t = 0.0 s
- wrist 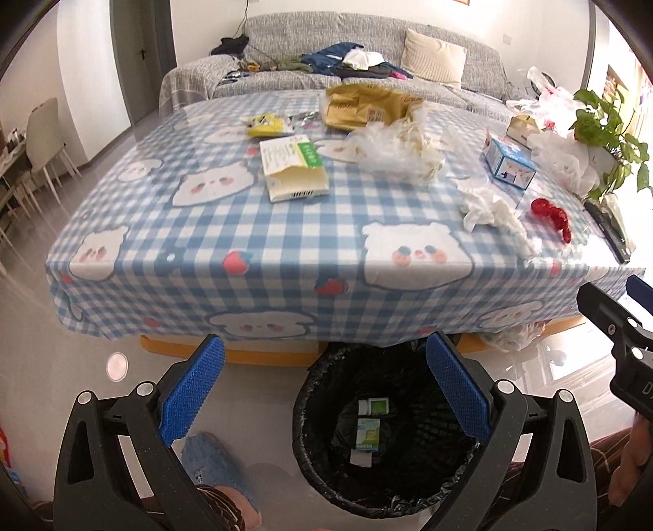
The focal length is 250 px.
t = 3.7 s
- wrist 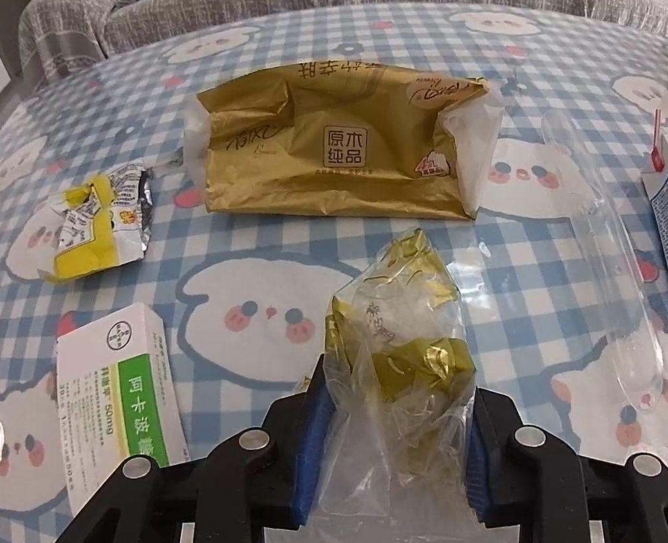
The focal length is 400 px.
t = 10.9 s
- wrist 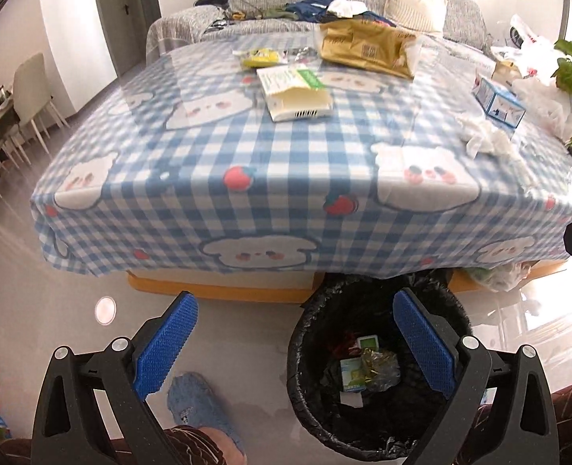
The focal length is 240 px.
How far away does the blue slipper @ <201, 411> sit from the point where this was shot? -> Roughly 41.3 cm.
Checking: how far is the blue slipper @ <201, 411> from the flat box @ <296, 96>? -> Roughly 60.2 cm.
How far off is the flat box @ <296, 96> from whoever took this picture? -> Roughly 20.7 cm.
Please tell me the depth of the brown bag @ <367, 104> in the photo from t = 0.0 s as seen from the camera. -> Roughly 33.2 cm.
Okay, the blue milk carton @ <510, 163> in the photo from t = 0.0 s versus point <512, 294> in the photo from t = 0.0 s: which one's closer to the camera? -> Point <512, 294> in the photo from t = 0.0 s.
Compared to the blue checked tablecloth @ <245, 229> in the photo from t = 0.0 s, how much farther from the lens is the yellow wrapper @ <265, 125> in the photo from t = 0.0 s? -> Roughly 10.4 cm.
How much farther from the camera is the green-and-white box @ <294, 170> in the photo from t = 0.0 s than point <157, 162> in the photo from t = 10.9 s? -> 4.5 cm.
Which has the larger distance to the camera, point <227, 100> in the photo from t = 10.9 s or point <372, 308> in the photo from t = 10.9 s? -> Point <372, 308> in the photo from t = 10.9 s.
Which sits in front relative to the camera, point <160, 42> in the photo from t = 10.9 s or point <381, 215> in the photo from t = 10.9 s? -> Point <381, 215> in the photo from t = 10.9 s.
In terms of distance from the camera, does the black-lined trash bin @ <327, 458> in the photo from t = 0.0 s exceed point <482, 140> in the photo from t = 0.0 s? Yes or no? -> No.
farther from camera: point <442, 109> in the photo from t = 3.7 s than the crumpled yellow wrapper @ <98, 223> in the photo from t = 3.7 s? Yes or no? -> No.
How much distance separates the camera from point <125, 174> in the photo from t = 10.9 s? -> Roughly 18.7 cm.
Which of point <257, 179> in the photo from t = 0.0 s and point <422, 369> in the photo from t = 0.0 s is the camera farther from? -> Point <422, 369> in the photo from t = 0.0 s.
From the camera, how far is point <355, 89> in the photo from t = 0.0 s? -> Roughly 31.3 cm.
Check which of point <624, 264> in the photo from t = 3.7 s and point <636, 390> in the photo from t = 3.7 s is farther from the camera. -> Point <624, 264> in the photo from t = 3.7 s.
